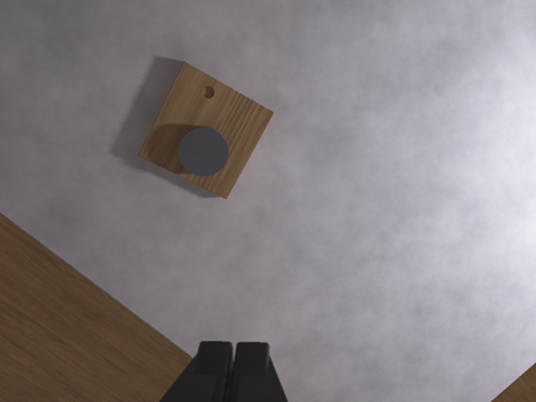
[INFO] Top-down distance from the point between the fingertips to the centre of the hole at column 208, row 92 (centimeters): 4.8 centimeters
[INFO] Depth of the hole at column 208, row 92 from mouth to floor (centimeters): 0.3 centimeters
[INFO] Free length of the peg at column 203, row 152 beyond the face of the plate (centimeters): 1.2 centimeters
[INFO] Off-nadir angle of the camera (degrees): 18 degrees
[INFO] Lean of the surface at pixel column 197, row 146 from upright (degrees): 90 degrees
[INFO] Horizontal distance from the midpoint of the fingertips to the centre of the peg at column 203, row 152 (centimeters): 0.8 centimeters
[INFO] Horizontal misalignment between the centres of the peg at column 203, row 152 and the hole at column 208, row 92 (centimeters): 5.6 centimeters
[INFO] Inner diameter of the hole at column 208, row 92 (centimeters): 1.2 centimeters
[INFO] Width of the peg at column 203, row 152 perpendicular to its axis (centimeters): 4.7 centimeters
